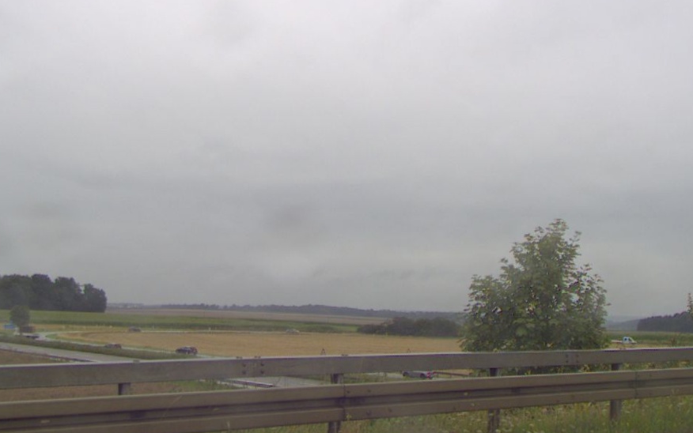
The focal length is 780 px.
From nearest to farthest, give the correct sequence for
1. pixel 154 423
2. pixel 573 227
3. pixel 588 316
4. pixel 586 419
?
pixel 154 423
pixel 586 419
pixel 588 316
pixel 573 227

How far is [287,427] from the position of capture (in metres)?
6.75

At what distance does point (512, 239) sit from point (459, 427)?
9.78m

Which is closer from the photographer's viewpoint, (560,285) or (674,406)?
(674,406)

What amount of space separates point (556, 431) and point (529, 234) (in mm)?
9014

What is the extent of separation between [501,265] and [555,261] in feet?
3.77

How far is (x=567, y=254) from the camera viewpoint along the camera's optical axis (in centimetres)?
1664

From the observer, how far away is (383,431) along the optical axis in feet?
23.8

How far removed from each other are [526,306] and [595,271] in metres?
1.88

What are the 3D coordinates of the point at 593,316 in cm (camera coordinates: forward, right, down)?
(1593, 487, 194)

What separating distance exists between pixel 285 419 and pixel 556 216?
446 inches

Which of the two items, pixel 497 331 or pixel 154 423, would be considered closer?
pixel 154 423

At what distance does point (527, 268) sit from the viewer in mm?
16017

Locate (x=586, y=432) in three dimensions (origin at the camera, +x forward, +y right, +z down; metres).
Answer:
(8.50, 2.56, 2.25)

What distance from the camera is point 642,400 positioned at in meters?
10.0

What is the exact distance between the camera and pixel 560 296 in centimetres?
1581

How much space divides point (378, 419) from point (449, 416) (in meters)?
0.86

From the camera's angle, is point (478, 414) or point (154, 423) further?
point (478, 414)

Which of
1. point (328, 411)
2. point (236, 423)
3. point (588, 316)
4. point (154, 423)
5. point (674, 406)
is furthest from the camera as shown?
point (588, 316)

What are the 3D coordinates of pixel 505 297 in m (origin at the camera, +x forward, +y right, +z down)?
(16.06, 3.17, 1.59)

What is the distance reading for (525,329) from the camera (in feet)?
50.1

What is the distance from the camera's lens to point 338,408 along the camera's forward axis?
6528mm

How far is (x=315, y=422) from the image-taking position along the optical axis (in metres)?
7.01
